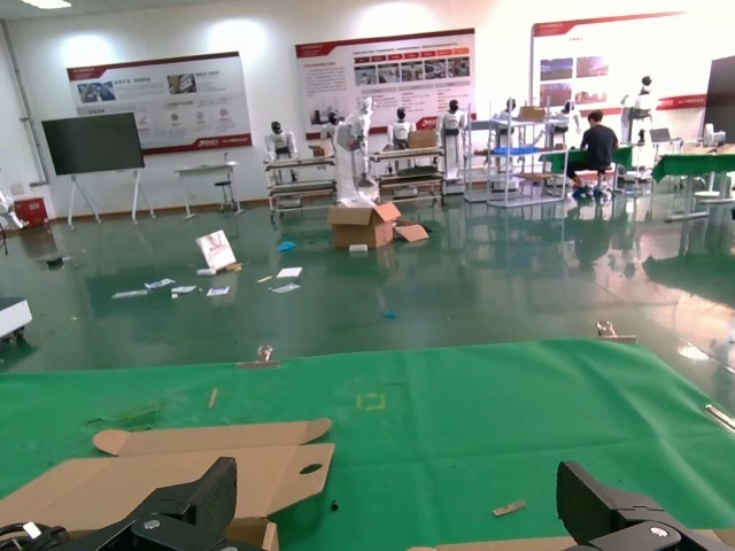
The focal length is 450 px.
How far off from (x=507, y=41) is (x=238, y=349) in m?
6.349

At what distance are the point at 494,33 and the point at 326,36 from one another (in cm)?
254.0

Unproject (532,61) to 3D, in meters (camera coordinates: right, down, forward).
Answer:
(2.448, -3.277, 6.736)

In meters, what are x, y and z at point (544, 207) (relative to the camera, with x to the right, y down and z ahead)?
(2.418, -0.985, 6.206)

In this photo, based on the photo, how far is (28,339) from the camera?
2899 mm

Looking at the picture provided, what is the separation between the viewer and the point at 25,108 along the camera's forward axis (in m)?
6.496

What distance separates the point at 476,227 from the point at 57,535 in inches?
202.93

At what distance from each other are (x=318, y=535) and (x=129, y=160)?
24.583 ft

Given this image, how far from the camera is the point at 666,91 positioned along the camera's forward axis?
21.560 feet

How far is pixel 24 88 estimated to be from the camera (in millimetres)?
6443

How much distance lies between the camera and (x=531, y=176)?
6268 mm

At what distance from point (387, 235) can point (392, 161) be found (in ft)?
9.323

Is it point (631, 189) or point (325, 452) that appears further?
point (631, 189)

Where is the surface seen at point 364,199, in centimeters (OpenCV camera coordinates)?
(-6.0, -88.9, 506.2)

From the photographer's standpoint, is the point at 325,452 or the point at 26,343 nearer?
the point at 325,452

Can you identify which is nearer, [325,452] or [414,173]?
[325,452]

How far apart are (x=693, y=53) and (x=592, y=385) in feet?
26.248

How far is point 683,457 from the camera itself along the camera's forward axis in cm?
47.7

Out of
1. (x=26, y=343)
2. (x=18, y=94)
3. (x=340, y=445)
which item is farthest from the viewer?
(x=18, y=94)

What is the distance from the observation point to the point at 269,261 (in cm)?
437.1

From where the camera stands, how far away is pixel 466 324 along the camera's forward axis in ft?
9.258

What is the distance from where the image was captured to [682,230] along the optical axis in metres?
4.689

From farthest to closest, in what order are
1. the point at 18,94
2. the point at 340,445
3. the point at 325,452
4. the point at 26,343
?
the point at 18,94 > the point at 26,343 > the point at 340,445 > the point at 325,452
